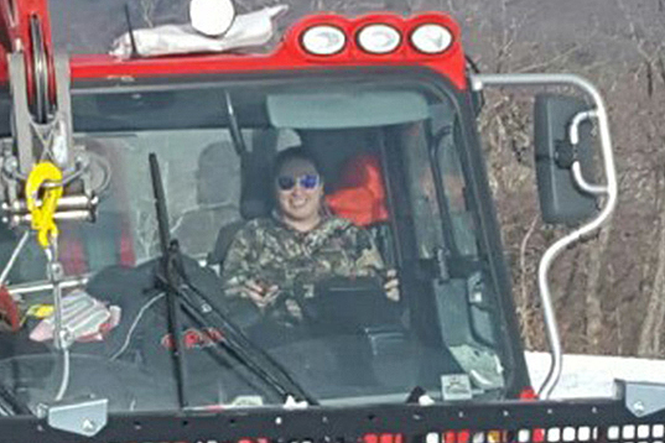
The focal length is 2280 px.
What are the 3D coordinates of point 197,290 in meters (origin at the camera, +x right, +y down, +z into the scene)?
(-0.29, 0.15, 4.87)

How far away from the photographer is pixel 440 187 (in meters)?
5.29

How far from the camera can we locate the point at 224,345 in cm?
482

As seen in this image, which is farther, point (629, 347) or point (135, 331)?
point (629, 347)

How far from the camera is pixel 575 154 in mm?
5110

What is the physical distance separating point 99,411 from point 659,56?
25384mm

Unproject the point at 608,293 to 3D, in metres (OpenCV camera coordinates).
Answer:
(3.44, 0.91, 28.79)

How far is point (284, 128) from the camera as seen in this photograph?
17.2 ft

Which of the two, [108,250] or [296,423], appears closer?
[296,423]

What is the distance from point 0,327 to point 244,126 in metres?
0.79

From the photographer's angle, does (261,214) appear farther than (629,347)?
No

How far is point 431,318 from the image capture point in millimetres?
5130

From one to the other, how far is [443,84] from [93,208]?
0.95 m

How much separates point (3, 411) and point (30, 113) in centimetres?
69

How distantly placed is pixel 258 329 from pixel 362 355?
0.26m

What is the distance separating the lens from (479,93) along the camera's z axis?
539cm

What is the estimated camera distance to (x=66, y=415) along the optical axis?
389 cm

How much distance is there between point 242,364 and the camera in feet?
15.7

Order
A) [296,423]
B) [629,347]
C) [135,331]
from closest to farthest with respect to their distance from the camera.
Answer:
[296,423]
[135,331]
[629,347]

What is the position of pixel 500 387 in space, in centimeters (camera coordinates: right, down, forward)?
(37, 37, 510)

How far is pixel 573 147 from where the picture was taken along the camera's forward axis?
5.11m

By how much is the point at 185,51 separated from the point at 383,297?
2.45 feet

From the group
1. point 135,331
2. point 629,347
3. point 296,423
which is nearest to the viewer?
point 296,423
